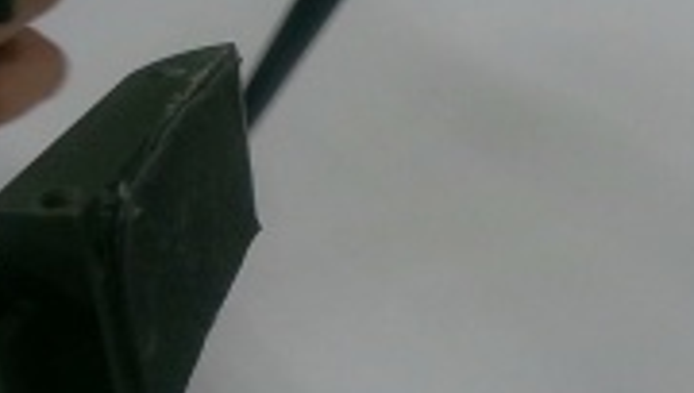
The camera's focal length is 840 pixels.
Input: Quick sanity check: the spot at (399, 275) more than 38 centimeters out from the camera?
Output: nope
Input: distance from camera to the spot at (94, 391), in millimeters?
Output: approx. 77 millimeters
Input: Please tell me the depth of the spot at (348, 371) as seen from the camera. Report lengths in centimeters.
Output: approx. 25.5 centimeters
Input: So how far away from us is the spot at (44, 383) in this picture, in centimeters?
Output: approx. 7.8 centimeters
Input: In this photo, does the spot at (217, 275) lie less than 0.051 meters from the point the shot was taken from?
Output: nope
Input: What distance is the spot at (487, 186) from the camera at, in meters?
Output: approx. 0.294 meters
